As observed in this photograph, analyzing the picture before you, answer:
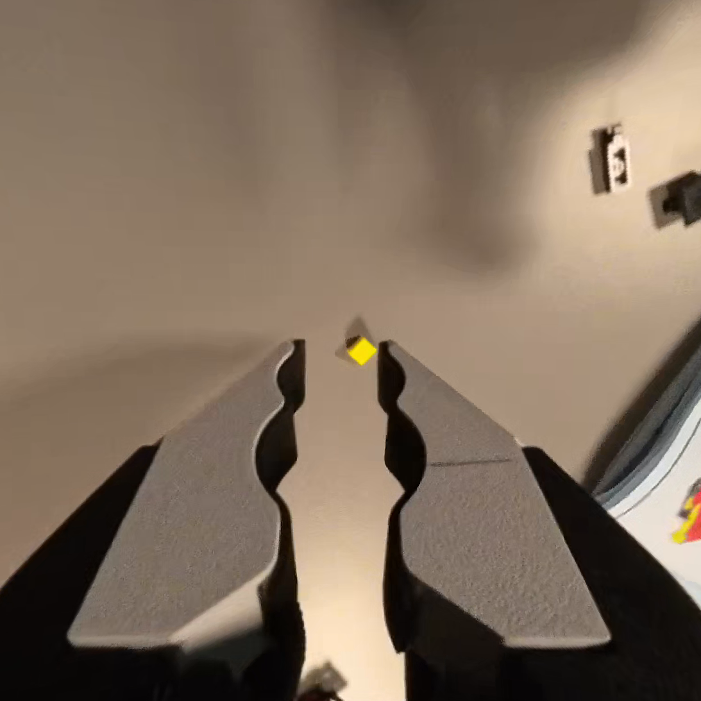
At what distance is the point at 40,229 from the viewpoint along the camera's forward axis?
0.551ft

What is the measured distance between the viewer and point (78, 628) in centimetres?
6.2

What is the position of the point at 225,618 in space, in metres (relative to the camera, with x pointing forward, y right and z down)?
(0.064, -0.016, 0.035)

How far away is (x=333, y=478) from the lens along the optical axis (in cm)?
20.2

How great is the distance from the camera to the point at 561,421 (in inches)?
8.37

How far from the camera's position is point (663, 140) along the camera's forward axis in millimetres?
194

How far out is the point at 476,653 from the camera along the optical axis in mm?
62

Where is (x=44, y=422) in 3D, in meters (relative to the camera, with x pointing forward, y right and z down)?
(0.180, -0.109, 0.027)

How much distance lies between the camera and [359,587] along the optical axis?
21.5 cm

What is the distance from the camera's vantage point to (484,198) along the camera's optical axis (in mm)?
188

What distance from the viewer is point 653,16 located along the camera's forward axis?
18.4 cm

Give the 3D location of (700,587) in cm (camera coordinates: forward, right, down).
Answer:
(23.7, 16.4, 11.3)
